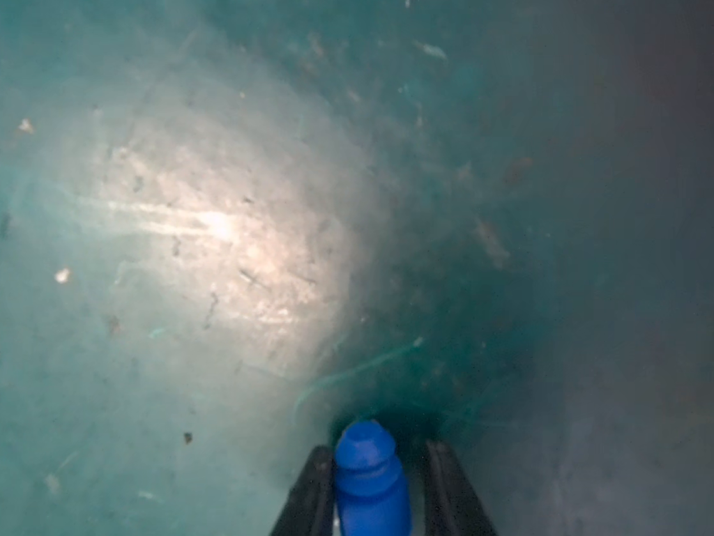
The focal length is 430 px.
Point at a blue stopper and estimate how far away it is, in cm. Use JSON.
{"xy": [371, 484], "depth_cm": 8.5}
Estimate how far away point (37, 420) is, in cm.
10.6
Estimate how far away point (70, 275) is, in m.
0.10
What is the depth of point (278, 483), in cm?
10.2
